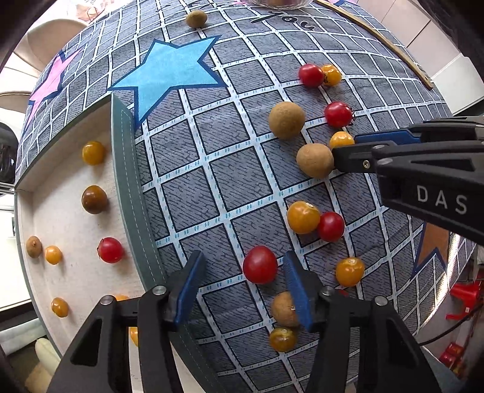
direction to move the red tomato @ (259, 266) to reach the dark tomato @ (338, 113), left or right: right
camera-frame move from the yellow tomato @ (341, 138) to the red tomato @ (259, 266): 6.0cm left, 8.3cm down and 0.7cm back
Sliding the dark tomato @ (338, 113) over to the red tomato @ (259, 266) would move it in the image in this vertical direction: down.
